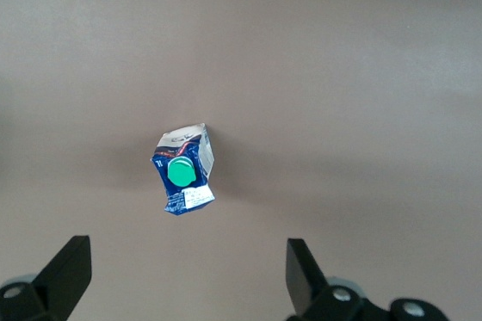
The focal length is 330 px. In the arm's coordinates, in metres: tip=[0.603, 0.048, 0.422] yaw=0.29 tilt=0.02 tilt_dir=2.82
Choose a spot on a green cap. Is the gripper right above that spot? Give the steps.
Green cap: pixel (182, 175)
Spot straight below the gripper: (209, 134)
Error right in the image ≈ -0.027 m
Error up in the image ≈ -0.021 m
Image right, in the arm's axes = (cos(yaw), sin(yaw)) = (cos(0.29), sin(0.29)) = (0.958, 0.286)
Image up, in the arm's axes = (-sin(yaw), cos(yaw)) = (-0.286, 0.958)
Move = error right × image right + error up × image up = -0.027 × (0.958, 0.286) + (-0.021) × (-0.286, 0.958) = (-0.020, -0.028) m
Target = tip + move = (0.603, 0.048) + (-0.020, -0.028) = (0.583, 0.020) m
Distance to move = √((-0.020)² + (-0.028)²) = 0.034 m
Lined up (within 0.02 m)? 0.034 ≥ 0.02, so no
